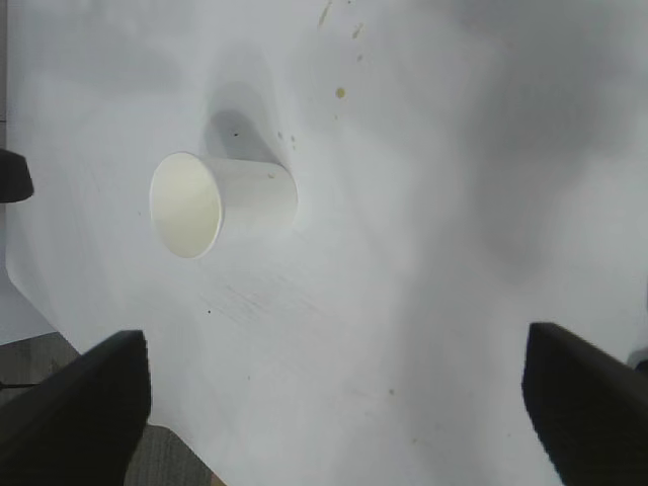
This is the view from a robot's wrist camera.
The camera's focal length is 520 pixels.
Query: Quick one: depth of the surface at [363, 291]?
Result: Close to 340 mm.
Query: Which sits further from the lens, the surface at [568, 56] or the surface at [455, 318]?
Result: The farther one is the surface at [455, 318].
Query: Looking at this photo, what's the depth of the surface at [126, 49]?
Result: It's roughly 479 mm from the lens.
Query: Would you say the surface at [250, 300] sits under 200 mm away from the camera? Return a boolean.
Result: False
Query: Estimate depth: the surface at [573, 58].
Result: 248 mm, roughly.
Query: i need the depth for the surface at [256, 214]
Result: 329 mm, roughly.
